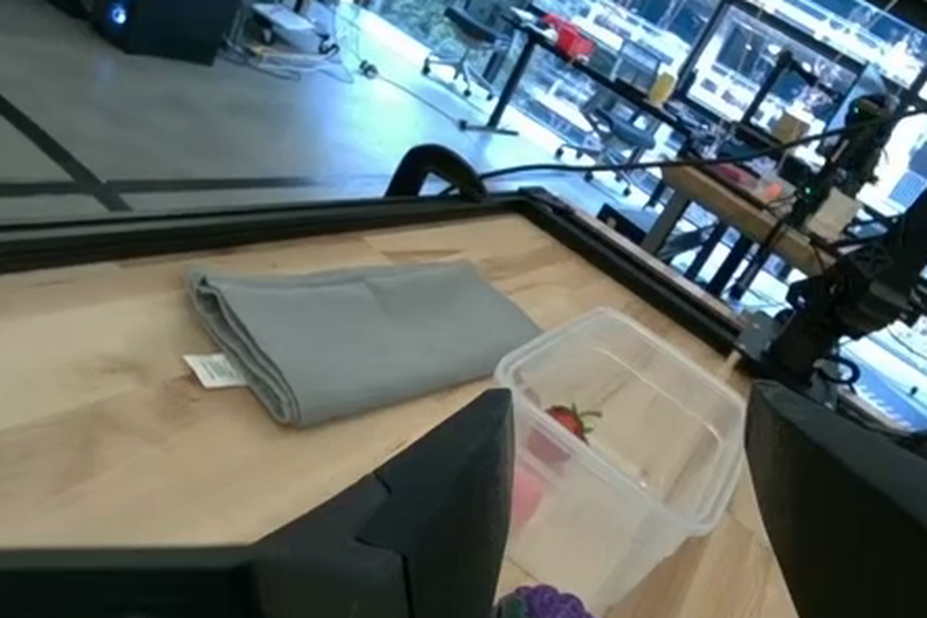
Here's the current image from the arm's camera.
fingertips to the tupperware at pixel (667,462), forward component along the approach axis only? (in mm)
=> about 304 mm
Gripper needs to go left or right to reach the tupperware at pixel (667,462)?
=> right
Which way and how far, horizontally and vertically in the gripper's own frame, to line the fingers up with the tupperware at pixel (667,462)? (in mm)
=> right: 59 mm, then down: 211 mm
